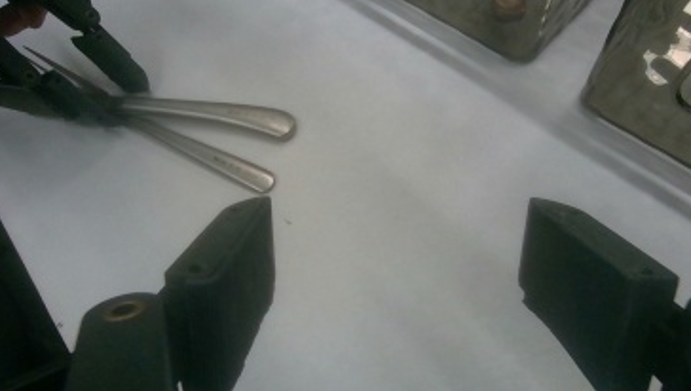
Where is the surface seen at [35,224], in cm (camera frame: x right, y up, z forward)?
(-17.2, -1.6, 23.4)

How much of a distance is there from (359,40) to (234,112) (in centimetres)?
8.7

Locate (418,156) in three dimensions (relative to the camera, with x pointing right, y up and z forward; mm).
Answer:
(38, 20, 210)

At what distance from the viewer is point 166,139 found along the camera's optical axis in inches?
9.53

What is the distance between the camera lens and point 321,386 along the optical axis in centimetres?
17.2

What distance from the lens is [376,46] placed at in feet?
0.809

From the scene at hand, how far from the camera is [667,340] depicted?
63mm

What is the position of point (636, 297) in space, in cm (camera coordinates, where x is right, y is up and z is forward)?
(4.7, -1.6, 6.4)

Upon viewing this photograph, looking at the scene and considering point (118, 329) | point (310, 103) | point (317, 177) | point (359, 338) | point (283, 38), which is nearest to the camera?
point (118, 329)

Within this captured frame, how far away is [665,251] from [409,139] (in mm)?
124

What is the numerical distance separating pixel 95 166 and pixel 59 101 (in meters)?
0.039

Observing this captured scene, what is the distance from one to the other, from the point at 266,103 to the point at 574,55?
173 millimetres

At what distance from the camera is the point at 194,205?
22.1 cm

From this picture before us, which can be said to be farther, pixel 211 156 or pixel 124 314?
pixel 211 156

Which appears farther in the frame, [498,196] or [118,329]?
[498,196]

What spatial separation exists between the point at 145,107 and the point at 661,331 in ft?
0.858

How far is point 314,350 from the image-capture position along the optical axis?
179 millimetres

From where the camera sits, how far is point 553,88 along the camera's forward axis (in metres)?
0.212

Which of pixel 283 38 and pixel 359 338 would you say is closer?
pixel 359 338

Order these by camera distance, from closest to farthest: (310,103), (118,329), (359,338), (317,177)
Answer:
(118,329) < (359,338) < (317,177) < (310,103)

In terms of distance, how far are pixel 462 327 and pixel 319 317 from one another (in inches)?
2.43

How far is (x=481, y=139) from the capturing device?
0.681 ft

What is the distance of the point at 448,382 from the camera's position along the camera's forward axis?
164mm
